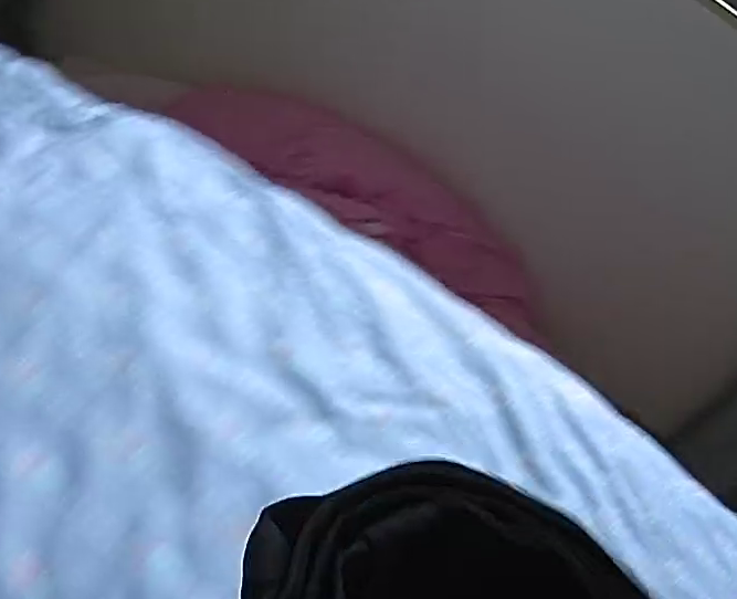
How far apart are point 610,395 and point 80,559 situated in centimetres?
137.6

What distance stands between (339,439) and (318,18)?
114.7cm

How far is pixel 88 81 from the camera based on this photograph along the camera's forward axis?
58.80 inches

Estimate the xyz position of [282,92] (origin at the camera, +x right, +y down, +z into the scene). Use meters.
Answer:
(-0.182, -0.474, 1.491)

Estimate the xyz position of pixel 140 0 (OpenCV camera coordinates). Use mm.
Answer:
(-513, -746, 1475)

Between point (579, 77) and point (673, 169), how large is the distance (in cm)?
24.7

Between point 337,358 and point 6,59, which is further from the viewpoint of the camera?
point 6,59

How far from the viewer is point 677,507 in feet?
1.92

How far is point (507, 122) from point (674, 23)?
402 millimetres

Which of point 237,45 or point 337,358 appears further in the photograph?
point 237,45

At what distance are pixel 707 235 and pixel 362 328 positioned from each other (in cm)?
97.5

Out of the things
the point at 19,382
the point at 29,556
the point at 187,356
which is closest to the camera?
the point at 29,556

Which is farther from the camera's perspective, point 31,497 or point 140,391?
point 140,391

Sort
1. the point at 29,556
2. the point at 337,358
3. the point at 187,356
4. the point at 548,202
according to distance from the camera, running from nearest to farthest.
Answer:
the point at 29,556 → the point at 187,356 → the point at 337,358 → the point at 548,202

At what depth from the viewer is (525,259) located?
145.6 centimetres

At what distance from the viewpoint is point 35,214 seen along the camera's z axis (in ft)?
1.72

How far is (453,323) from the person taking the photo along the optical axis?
2.082ft

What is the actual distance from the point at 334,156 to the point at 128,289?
0.88 meters

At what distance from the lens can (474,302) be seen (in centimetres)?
129.4

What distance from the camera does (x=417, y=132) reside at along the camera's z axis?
4.669ft

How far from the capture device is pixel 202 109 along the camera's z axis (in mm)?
1387

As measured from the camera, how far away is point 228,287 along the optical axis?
546mm

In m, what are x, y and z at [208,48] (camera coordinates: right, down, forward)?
(-0.351, -0.600, 1.491)
